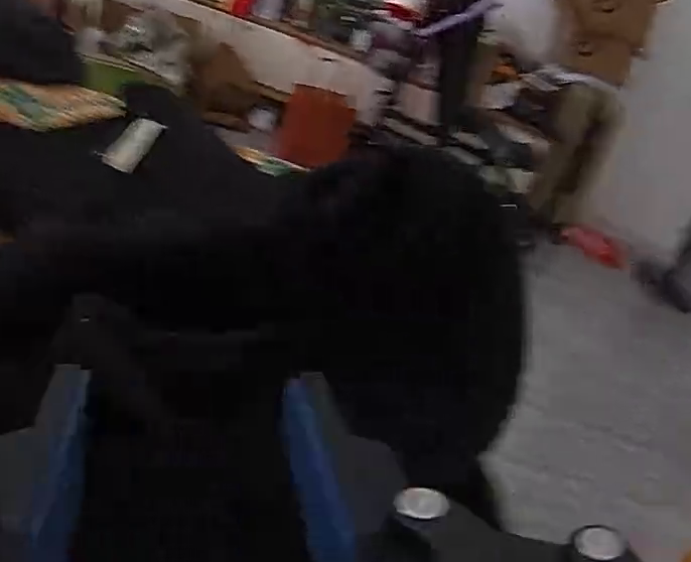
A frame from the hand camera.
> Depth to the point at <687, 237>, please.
9.1 feet
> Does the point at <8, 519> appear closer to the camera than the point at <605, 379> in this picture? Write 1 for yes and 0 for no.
1
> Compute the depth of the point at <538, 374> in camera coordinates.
5.6 feet
